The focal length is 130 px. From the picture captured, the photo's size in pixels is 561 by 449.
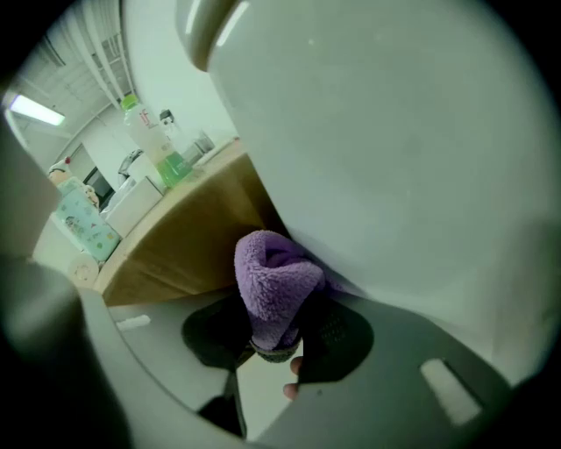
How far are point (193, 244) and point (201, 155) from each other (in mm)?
254

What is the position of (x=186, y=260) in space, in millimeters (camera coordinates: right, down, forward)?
(-66, 30, 82)

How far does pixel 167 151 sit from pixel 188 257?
8.48 inches

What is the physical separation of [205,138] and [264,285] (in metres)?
0.313

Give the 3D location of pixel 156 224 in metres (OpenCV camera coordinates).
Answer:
(-0.077, 0.003, 0.066)

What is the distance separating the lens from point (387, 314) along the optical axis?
0.048 meters

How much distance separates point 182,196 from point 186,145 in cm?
25.2

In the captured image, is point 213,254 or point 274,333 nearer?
point 274,333

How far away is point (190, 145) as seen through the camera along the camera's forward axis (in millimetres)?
231

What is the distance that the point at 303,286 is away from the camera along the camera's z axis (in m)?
0.075

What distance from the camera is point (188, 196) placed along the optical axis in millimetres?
74

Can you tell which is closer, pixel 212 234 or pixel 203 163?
pixel 212 234

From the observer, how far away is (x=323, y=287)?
85mm

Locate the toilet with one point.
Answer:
(394, 132)

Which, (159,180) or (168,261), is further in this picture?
(159,180)

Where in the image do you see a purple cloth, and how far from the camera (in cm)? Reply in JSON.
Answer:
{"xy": [273, 284], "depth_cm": 6.8}

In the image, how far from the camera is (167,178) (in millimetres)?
191

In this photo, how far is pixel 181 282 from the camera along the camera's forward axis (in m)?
0.082

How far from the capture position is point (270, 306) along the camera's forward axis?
0.069 m
